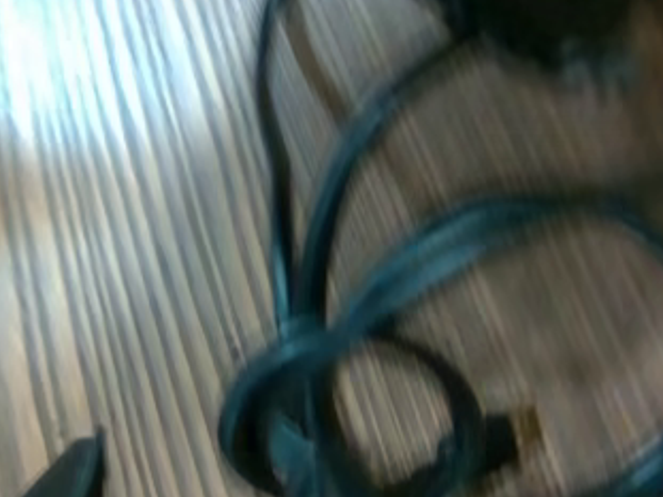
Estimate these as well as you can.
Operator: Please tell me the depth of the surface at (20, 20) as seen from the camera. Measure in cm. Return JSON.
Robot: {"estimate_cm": 25.4}
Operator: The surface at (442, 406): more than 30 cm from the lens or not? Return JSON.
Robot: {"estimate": false}
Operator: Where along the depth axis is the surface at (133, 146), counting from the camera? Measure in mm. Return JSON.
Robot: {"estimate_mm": 236}
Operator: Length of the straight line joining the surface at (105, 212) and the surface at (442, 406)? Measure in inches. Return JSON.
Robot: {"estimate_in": 5.1}
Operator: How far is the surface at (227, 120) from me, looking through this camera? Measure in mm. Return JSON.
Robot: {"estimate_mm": 227}
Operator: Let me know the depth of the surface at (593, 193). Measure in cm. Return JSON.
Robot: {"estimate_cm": 19.7}
